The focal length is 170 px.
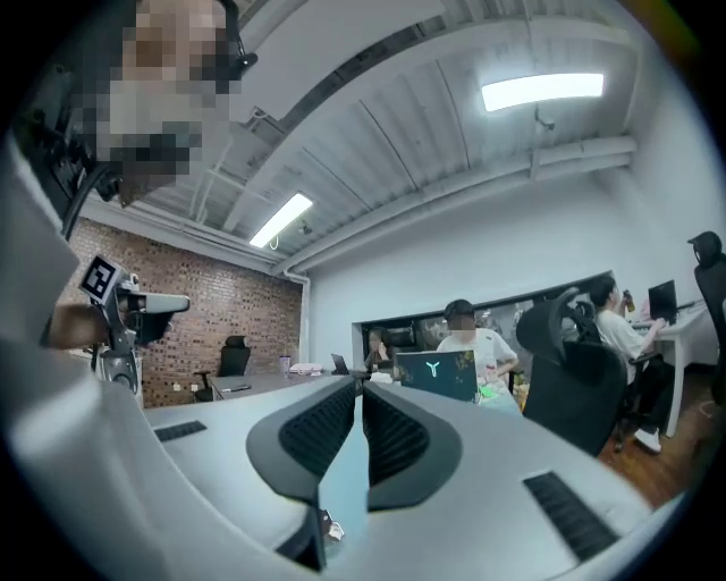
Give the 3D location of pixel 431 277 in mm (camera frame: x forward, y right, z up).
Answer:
(2000, 835, 116)

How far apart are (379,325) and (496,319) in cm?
151.0

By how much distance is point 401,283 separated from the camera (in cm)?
222.3

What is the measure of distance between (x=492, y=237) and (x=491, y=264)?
0.32 m

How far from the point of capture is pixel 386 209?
1765 millimetres

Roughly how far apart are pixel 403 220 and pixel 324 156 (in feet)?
3.56

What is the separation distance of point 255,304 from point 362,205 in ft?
7.38

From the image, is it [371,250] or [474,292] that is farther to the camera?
[371,250]

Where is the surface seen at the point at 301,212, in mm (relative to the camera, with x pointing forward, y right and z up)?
(1547, -608, 728)

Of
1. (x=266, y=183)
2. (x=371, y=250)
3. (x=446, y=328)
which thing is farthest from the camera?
(x=371, y=250)

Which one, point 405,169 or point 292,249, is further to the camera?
point 292,249

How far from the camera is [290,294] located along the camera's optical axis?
3.11m

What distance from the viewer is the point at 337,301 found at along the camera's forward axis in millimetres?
2726

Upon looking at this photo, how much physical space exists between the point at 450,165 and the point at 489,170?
577 millimetres

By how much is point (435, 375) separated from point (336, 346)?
204.8cm

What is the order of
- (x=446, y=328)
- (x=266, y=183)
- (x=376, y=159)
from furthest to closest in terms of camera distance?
1. (x=446, y=328)
2. (x=376, y=159)
3. (x=266, y=183)

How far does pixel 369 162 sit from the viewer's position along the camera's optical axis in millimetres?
1607

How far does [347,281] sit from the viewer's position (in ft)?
8.90

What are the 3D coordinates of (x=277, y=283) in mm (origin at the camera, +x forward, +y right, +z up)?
(2927, -1564, 70)

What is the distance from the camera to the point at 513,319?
1513 mm

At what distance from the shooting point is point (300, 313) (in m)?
3.16

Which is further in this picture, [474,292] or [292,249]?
[292,249]

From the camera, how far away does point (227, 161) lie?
50.03 inches
